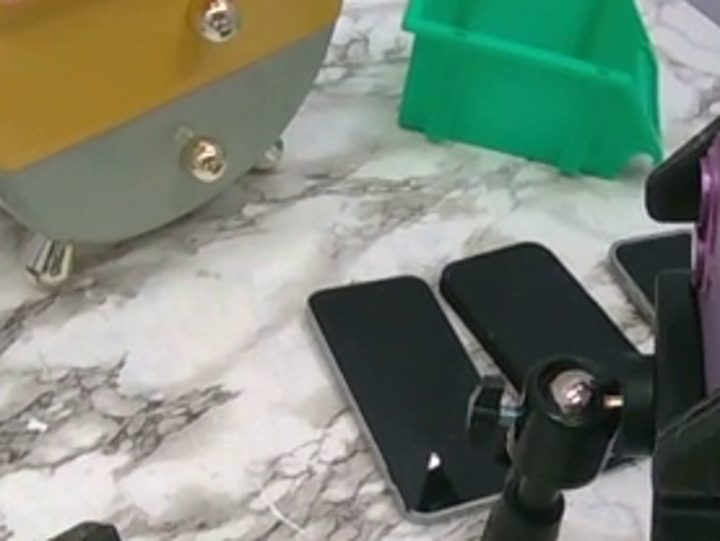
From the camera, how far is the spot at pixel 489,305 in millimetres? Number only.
558
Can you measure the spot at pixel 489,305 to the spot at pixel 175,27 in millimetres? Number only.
212
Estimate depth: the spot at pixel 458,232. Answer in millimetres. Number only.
616
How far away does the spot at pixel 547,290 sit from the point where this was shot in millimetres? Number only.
573
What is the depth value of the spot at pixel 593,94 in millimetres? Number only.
635
